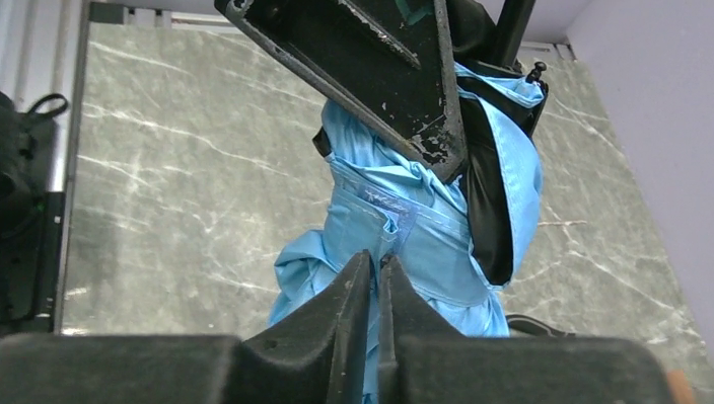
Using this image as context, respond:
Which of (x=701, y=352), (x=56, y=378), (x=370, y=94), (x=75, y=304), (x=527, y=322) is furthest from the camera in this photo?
(x=701, y=352)

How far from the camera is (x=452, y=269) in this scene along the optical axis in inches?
5.64

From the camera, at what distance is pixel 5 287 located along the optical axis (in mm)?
383

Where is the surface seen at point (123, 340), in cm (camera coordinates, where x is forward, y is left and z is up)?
(3.5, 1.8, -1.1)

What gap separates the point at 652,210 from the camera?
23.48 inches

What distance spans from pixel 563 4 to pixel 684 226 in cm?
38.9

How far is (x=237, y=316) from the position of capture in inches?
16.58

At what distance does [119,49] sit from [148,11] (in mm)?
85

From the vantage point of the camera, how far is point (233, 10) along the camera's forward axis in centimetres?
12.7

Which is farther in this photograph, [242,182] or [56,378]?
[242,182]

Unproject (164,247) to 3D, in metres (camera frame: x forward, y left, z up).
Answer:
(0.434, 0.183, -0.044)

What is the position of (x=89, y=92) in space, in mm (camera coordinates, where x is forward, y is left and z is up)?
(485, 280, 115)

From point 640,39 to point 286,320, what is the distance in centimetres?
71.6

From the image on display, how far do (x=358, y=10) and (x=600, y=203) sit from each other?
1.869ft

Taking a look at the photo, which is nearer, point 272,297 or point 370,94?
point 370,94

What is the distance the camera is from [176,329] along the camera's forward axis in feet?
1.33

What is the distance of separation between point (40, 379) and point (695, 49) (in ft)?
2.32

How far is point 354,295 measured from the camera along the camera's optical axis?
104 mm

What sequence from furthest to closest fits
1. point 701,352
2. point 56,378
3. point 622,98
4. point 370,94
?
point 622,98, point 701,352, point 370,94, point 56,378

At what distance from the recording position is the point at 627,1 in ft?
2.05

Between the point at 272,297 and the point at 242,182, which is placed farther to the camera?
the point at 242,182

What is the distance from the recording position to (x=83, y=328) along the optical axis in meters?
0.39

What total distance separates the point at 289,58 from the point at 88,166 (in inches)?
15.80
